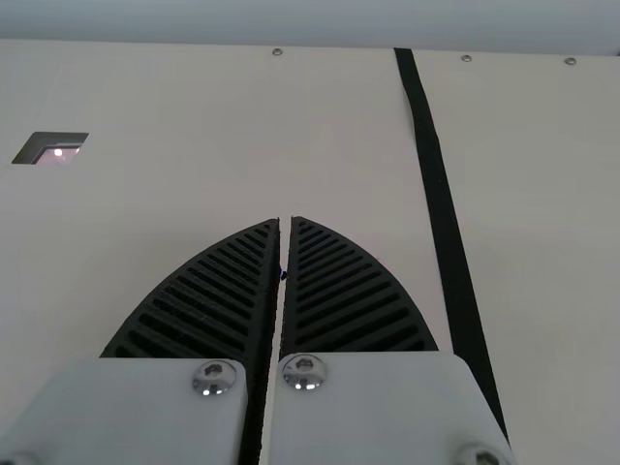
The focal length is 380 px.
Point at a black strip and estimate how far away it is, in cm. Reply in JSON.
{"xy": [468, 343], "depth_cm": 28.0}
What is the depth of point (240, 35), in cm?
57.7
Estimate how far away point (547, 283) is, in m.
0.311
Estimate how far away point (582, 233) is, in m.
0.343
